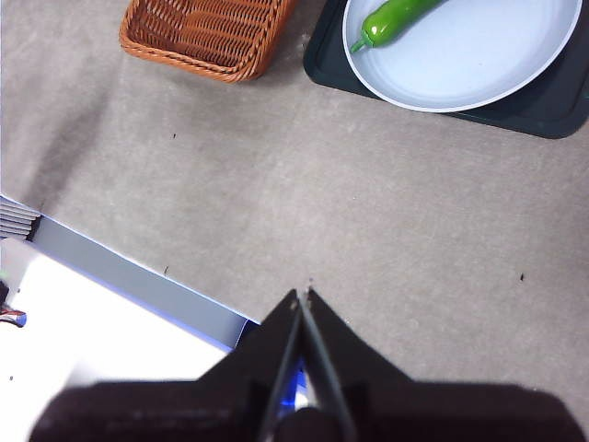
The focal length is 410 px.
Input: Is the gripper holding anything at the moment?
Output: No, nothing visible
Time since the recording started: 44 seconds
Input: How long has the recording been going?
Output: The recording has been going for 44 seconds.
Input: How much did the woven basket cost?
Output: Can't tell from the photo
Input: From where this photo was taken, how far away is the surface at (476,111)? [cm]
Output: The camera is 37.0 centimetres from the surface at (476,111).
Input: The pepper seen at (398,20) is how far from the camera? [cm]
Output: Around 38.8 centimetres.
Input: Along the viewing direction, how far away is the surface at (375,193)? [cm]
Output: Maybe 39.2 centimetres.
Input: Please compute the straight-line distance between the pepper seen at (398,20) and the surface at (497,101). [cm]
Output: Close to 11.8 centimetres.
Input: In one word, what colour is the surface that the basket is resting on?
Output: Grey
